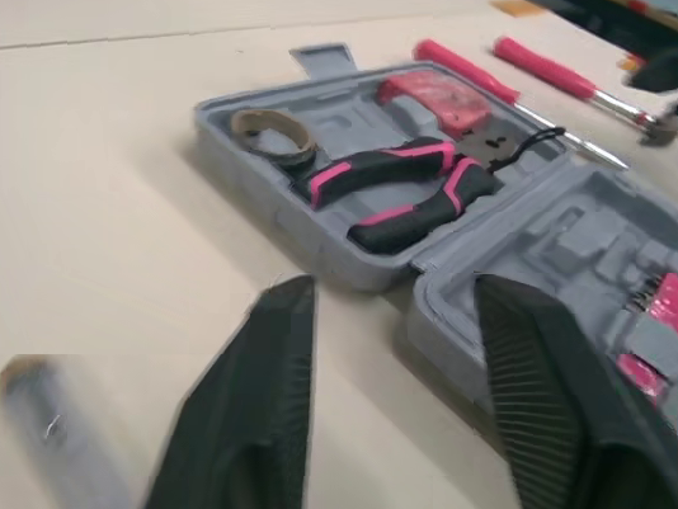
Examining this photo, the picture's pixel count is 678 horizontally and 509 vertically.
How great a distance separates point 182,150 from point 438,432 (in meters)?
0.15

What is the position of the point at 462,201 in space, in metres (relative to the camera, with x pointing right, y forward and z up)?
(0.054, 0.216, 0.023)

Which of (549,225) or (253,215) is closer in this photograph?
(253,215)

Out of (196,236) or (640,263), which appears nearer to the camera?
(196,236)

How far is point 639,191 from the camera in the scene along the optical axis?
0.27 metres

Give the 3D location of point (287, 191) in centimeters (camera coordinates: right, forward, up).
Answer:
(-1.9, 18.9, 2.4)

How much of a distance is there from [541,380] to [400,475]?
0.252 feet

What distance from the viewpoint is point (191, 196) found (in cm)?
19.2

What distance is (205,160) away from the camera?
0.690 feet

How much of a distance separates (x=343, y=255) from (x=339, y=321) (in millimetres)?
25

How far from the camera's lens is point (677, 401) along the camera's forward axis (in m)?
0.17

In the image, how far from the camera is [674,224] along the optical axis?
26.4 centimetres

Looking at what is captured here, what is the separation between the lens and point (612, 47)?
0.61m

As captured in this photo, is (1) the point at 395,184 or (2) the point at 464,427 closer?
(2) the point at 464,427

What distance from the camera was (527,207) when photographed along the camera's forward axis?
225mm

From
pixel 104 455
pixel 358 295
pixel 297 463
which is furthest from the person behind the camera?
pixel 358 295

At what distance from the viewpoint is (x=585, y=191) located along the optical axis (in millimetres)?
267

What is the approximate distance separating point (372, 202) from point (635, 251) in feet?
0.43

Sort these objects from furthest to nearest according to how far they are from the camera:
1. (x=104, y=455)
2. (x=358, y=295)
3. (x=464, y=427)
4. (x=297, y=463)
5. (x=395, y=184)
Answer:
(x=395, y=184) → (x=358, y=295) → (x=464, y=427) → (x=104, y=455) → (x=297, y=463)

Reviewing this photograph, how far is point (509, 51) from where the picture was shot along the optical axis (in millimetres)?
448

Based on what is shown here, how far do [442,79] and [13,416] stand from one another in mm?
283

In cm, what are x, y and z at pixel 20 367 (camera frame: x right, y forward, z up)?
(-8.0, 12.7, -2.8)

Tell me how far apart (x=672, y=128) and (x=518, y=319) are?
16.53 inches
